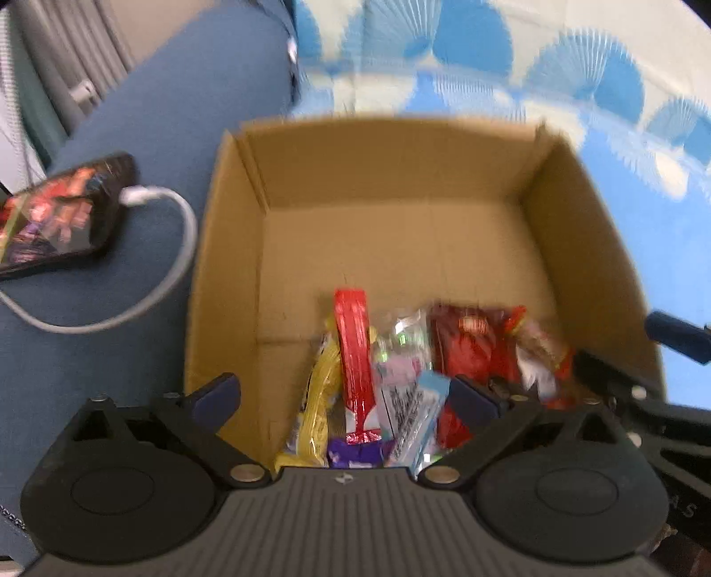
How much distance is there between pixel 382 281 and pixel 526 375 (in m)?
0.143

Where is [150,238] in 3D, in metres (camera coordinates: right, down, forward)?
(-0.113, -0.034, 0.165)

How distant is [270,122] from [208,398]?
0.661 feet

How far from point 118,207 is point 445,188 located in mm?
265

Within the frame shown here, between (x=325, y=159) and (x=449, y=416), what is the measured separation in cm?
21.7

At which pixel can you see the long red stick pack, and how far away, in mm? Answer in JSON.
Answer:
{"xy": [353, 355], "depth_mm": 223}

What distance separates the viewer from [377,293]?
270mm

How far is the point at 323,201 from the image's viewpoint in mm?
298

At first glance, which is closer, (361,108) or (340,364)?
(340,364)

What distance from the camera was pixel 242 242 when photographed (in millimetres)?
236

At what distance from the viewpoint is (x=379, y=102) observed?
41.4 centimetres

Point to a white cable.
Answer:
[190, 231]

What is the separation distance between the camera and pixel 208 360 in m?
0.165

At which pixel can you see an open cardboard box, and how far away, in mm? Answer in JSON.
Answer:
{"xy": [391, 169], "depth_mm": 266}

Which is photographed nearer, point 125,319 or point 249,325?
point 125,319

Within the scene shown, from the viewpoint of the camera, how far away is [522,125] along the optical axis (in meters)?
0.221

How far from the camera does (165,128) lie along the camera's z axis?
20.3cm

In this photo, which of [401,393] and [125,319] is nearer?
[125,319]

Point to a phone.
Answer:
(58, 218)

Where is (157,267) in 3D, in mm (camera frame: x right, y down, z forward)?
(-105, -16, 162)

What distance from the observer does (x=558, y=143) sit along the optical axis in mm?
219
